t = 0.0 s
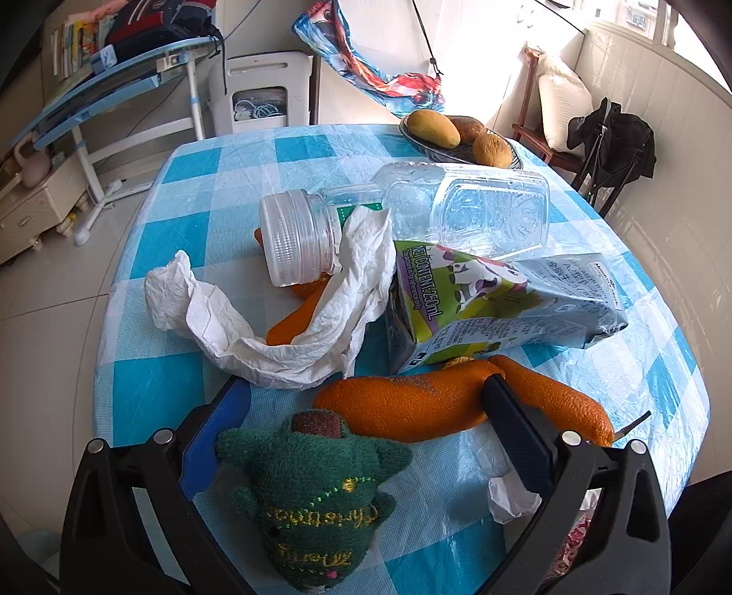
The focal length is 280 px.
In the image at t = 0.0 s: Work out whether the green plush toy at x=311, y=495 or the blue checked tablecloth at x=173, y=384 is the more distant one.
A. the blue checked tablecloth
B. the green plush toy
A. the blue checked tablecloth

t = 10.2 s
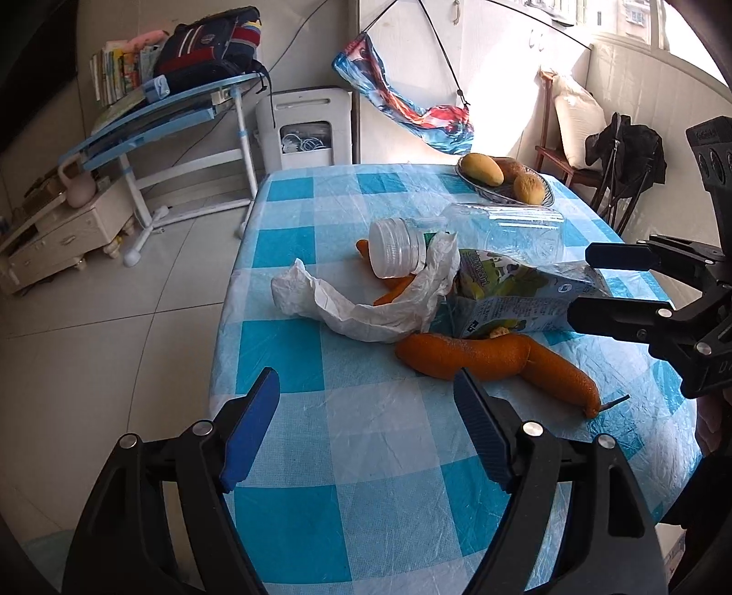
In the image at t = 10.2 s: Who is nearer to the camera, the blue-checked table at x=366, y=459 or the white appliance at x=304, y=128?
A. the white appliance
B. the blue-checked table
B. the blue-checked table

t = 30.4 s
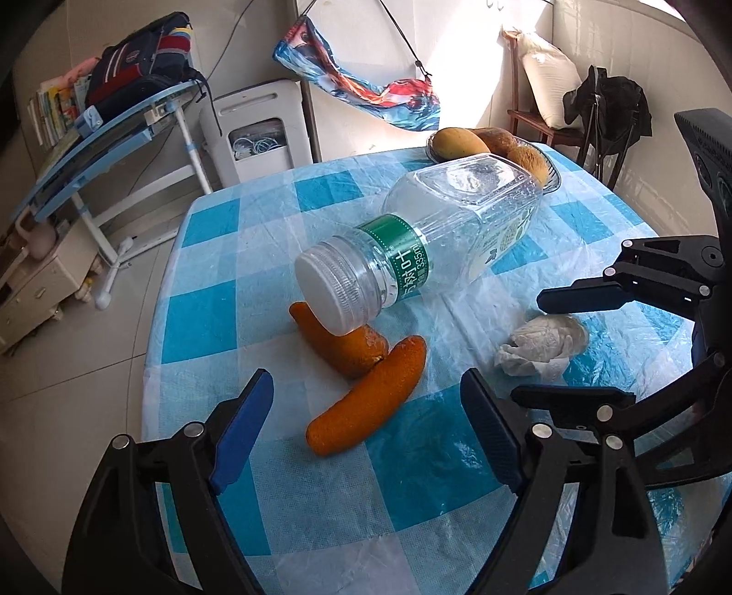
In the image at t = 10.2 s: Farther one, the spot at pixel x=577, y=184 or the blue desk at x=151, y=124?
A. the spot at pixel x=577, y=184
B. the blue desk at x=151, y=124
A. the spot at pixel x=577, y=184

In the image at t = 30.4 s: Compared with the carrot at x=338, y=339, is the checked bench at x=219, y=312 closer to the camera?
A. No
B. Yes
A. No

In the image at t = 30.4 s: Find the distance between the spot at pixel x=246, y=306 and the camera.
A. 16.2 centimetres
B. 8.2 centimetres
A. 16.2 centimetres

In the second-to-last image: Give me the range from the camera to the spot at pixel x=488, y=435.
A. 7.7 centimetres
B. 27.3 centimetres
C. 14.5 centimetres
A. 7.7 centimetres

